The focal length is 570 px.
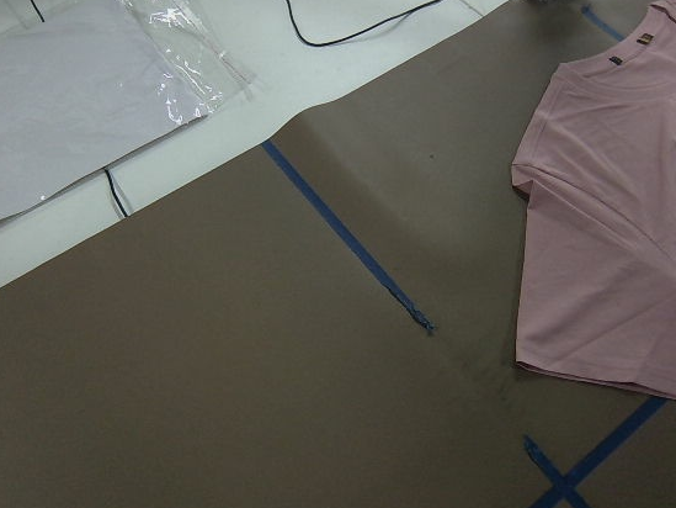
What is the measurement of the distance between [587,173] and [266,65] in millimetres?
443

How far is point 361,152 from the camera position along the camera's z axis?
1.845 ft

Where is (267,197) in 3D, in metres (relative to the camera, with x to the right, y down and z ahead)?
(-0.066, -0.053, 0.539)

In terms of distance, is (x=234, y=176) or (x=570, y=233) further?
(x=234, y=176)

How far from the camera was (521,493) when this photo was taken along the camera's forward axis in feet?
1.339

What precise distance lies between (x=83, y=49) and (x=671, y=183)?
73.9 centimetres

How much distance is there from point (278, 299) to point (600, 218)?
297 mm

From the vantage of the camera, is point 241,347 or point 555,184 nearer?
point 241,347

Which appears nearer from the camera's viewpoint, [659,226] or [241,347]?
[241,347]

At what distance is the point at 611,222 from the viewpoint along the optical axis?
51.5 centimetres

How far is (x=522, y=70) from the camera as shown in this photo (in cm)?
61.2

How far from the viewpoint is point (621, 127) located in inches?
22.45

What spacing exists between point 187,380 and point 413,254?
21.6cm

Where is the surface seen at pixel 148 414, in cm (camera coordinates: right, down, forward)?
(-14.6, 12.4, 44.3)

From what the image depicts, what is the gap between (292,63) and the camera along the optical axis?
776 millimetres

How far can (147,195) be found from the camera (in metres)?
0.673

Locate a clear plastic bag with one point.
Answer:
[70, 104]

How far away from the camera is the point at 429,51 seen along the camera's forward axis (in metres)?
0.630
